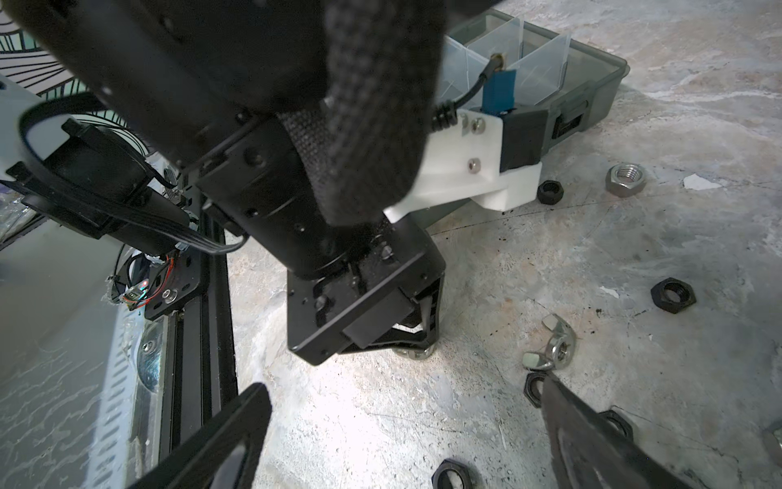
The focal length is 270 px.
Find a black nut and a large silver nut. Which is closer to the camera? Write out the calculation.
Black nut: pixel (672, 292), depth: about 17.8 cm
Large silver nut: pixel (625, 179), depth: about 22.4 cm
Compare the depths: 17.8 < 22.4
Closer: black nut
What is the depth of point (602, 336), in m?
0.178
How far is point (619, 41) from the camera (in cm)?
31.5
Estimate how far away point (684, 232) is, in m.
0.195
